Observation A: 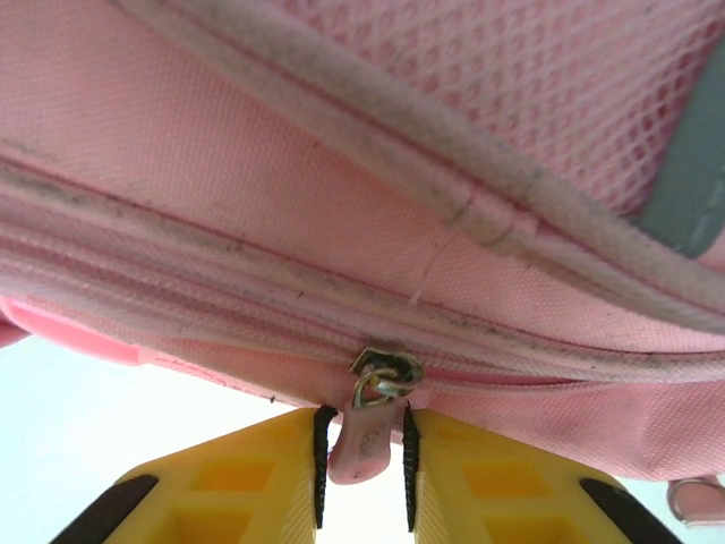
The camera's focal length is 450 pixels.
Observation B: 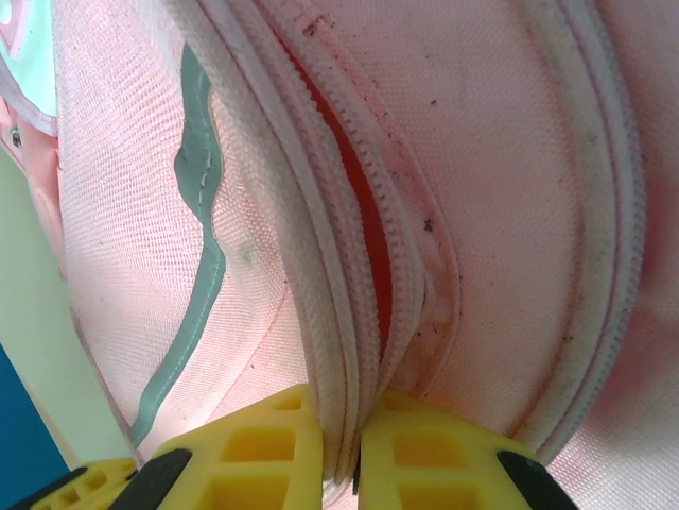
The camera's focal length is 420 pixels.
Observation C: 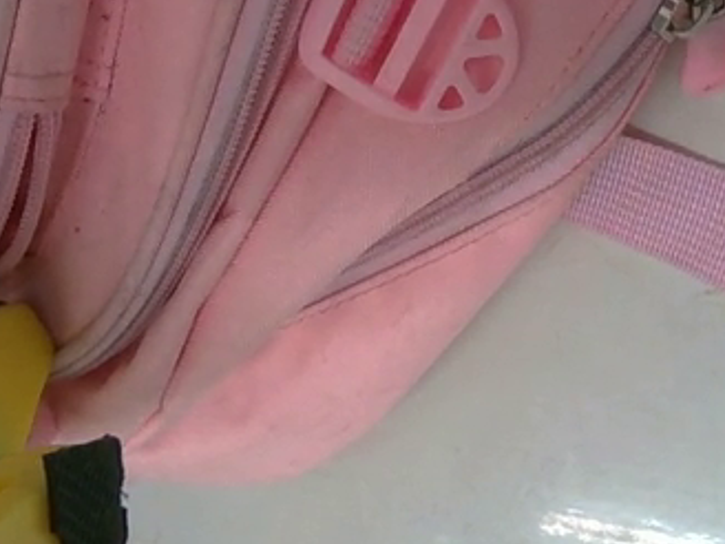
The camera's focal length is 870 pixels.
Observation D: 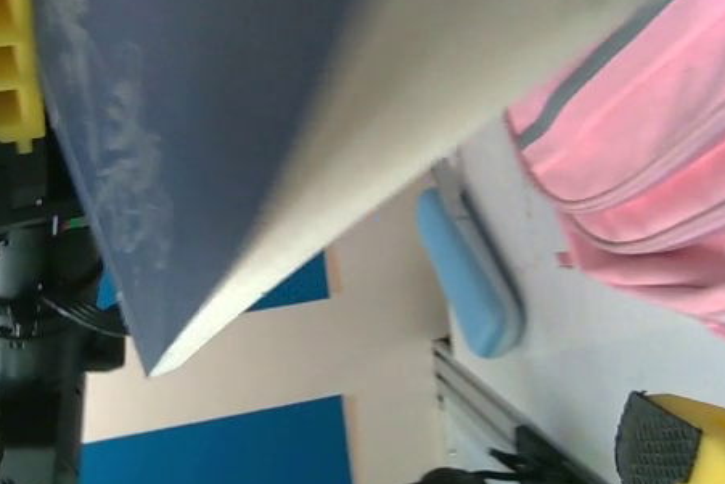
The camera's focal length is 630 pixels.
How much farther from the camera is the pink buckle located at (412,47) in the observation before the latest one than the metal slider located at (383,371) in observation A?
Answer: 3.4 in.
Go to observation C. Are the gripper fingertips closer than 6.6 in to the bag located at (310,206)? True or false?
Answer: True.
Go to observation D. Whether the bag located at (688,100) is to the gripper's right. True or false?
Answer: True.
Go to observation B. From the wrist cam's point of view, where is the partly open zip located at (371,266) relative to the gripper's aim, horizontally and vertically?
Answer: Right by 0.2 in / up by 1.5 in.
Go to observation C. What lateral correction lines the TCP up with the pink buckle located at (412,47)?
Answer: Left by 0.4 in.
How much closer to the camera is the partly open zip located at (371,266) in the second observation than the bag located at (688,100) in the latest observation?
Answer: 6.7 in.
